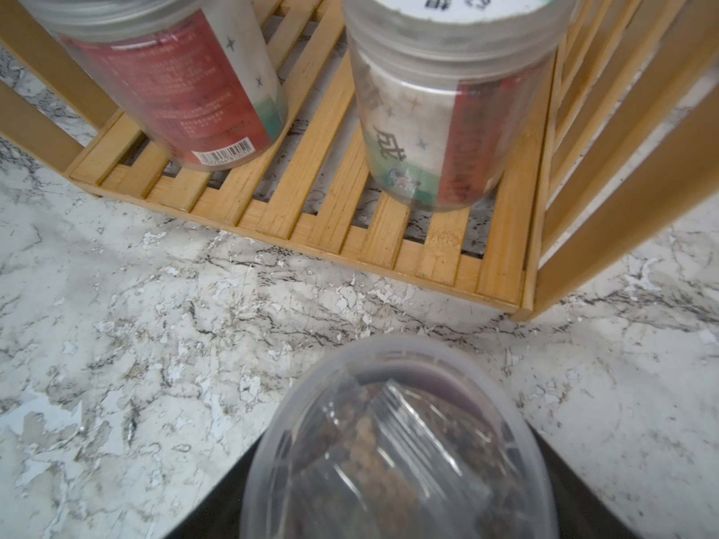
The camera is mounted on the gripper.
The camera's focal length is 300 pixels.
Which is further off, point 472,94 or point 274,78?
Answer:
point 274,78
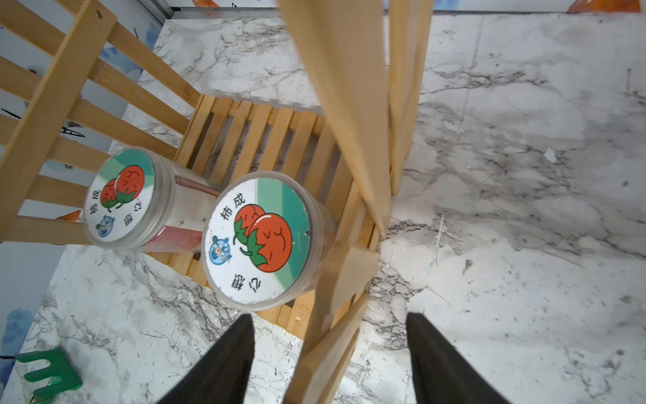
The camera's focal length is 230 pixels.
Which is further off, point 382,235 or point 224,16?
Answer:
point 224,16
